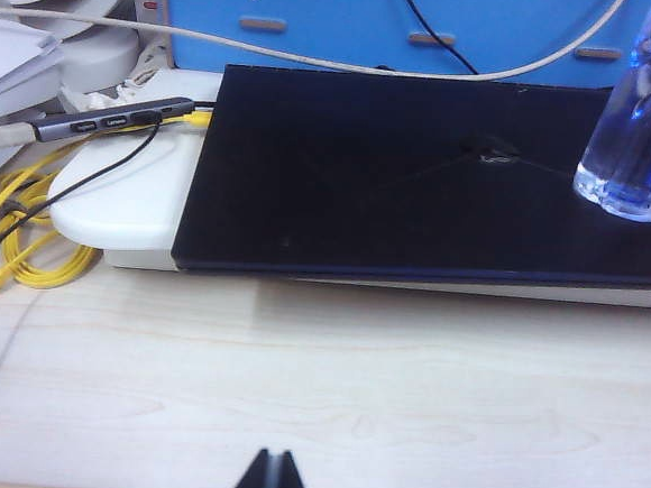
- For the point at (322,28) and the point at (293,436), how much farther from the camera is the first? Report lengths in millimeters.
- Depth difference is 206 mm.
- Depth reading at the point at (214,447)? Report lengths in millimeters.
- It's roughly 246 mm from the lens.
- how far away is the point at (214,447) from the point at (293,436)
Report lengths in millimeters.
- Looks like 38 mm.
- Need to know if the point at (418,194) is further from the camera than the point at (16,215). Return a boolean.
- false
